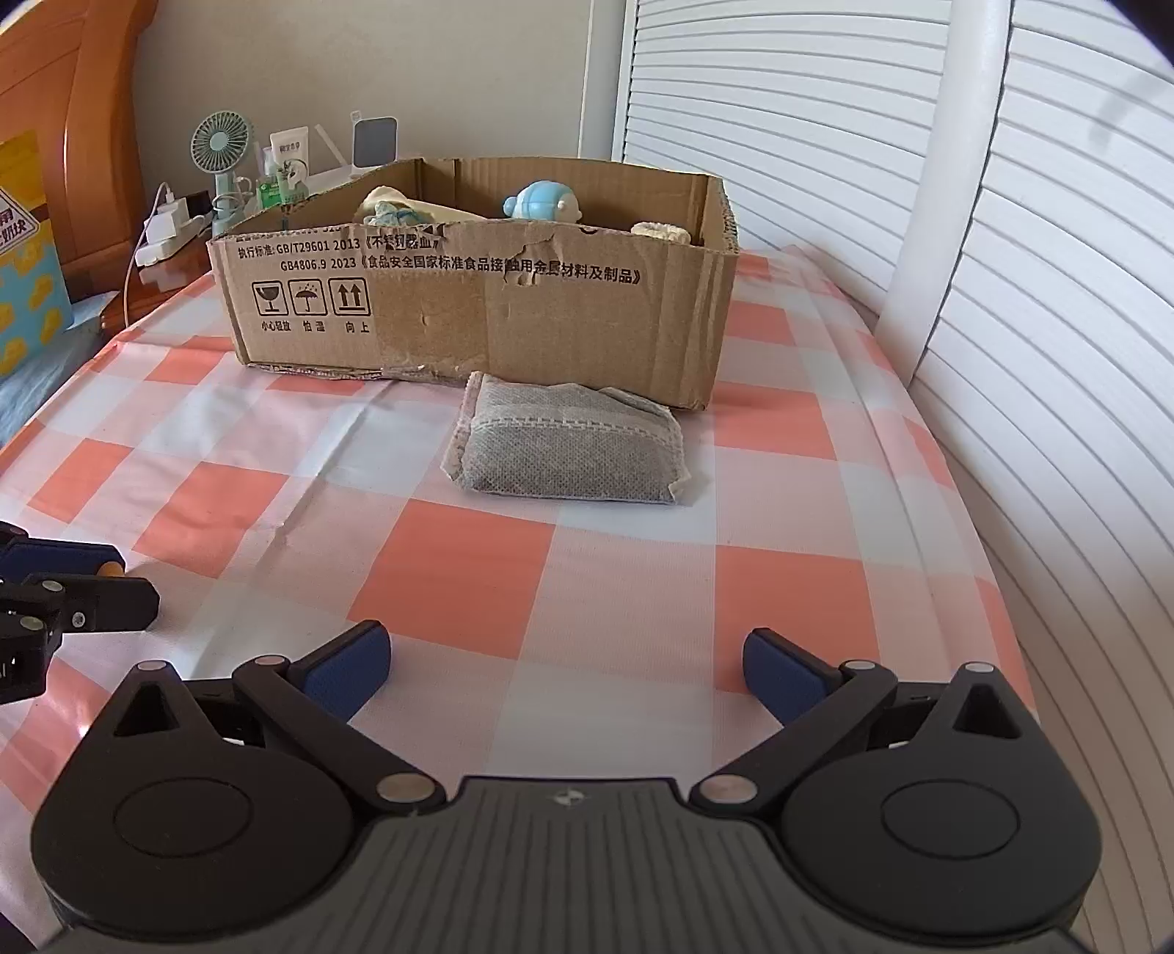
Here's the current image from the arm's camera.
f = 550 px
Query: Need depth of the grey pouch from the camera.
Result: 196 mm
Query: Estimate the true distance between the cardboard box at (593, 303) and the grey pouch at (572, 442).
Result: 56 mm
